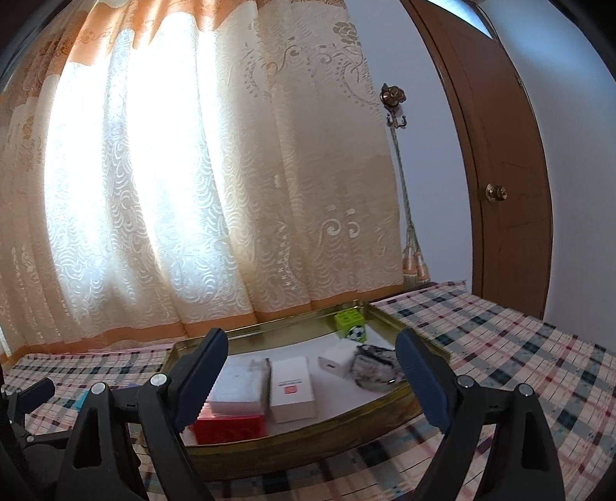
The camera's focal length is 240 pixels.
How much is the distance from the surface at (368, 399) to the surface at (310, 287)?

0.257 m

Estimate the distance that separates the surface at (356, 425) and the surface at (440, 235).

0.550 m

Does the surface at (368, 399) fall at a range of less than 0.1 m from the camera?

nope

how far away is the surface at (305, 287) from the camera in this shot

0.428 m

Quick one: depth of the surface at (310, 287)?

0.434 m

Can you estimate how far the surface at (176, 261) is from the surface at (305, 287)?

0.235 m

